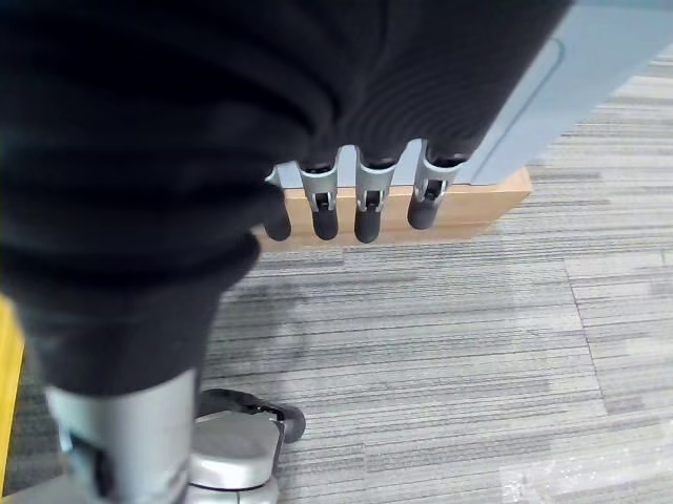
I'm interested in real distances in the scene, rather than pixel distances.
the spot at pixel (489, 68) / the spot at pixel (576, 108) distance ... 41.2 cm
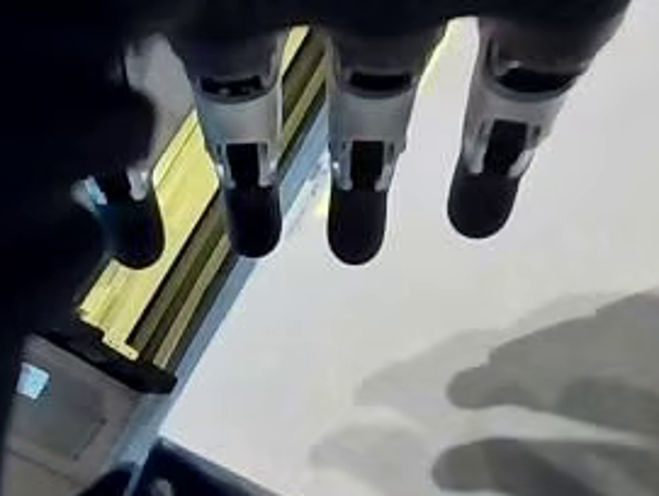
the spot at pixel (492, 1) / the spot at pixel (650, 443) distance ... 14.5 cm
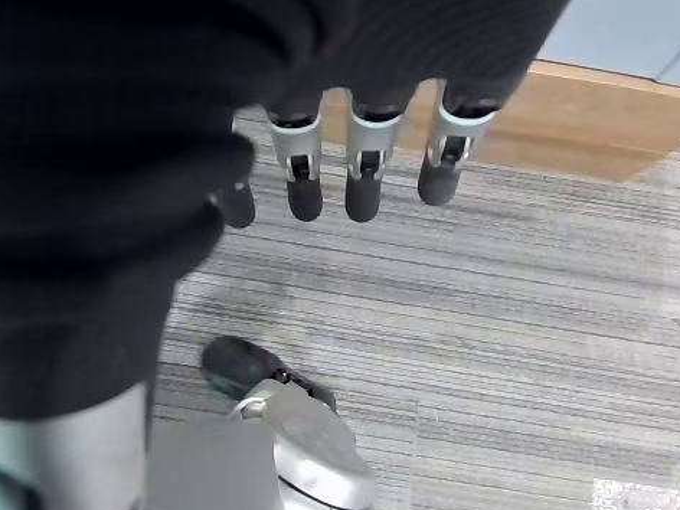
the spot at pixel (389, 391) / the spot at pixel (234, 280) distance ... 24.8 cm
